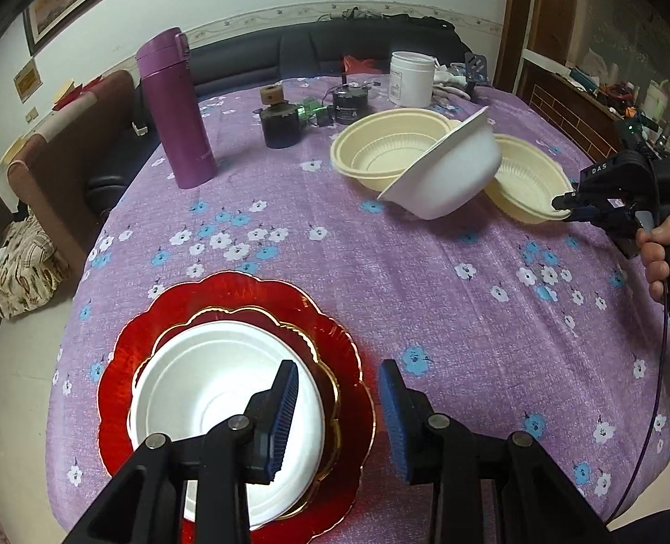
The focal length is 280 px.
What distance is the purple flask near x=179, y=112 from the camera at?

Depth: 27.4 centimetres.

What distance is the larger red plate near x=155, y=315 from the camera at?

Depth: 19.1 centimetres.

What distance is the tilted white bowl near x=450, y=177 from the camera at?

Depth: 20.7 centimetres.

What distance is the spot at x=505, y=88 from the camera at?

Depth: 121.9 centimetres.

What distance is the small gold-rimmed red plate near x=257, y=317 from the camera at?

Depth: 20.2 centimetres.

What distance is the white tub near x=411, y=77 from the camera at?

Depth: 41.9 centimetres.

